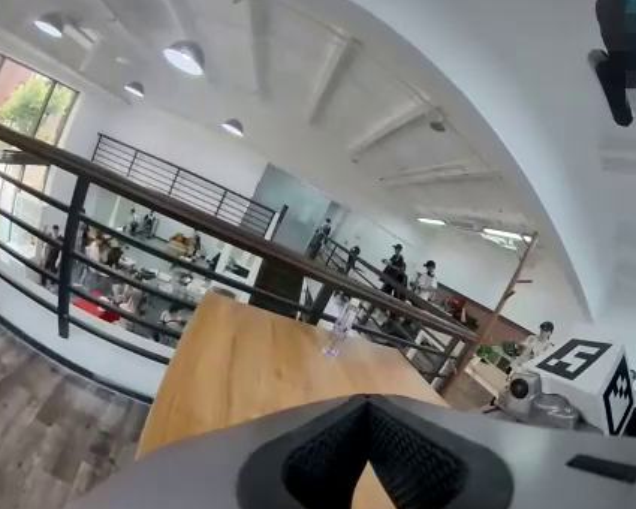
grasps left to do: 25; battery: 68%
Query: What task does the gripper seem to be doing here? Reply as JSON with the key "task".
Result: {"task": "reaching toward a clear bottle on a wooden table"}
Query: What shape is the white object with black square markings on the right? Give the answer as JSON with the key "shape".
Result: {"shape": "cube"}
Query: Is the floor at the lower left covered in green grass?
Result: No, it looks like wood.
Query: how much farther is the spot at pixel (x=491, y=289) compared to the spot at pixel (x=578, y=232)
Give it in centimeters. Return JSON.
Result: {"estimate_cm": 307}
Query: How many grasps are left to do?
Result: 25 grasps
